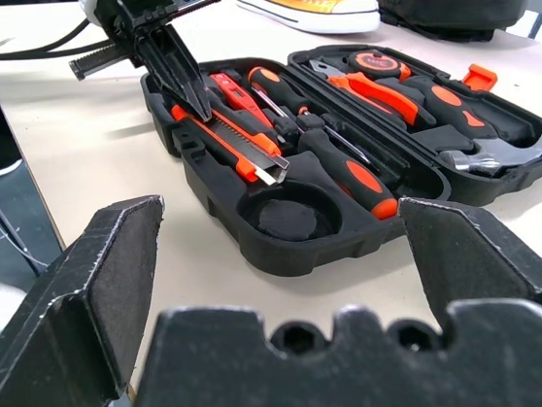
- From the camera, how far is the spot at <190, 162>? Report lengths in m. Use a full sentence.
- The camera is separated from the spot at <190, 162> by 0.234m.
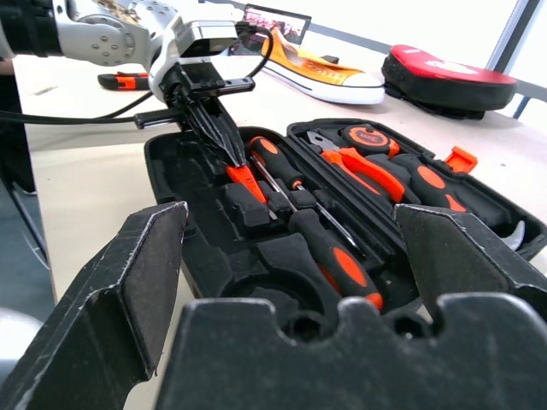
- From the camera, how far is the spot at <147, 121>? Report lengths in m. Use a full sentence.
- The camera is separated from the spot at <147, 121> by 0.282m.
